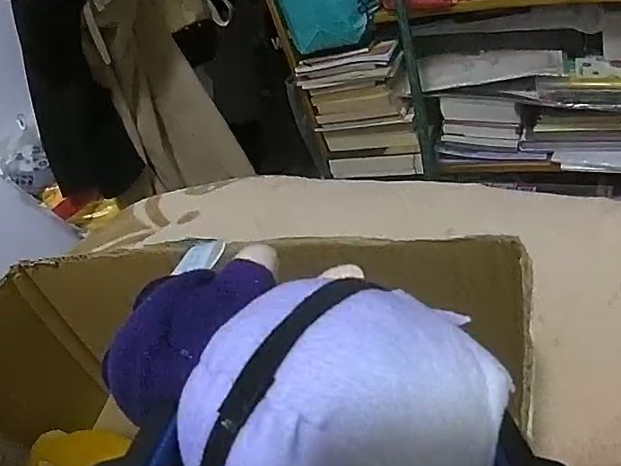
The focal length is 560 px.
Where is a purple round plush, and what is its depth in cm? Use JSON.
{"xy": [175, 317], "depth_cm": 12.5}
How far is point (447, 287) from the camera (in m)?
0.187
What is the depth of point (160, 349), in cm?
12.2
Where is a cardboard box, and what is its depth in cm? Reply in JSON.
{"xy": [30, 350], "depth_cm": 25.7}
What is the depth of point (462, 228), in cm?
37.1
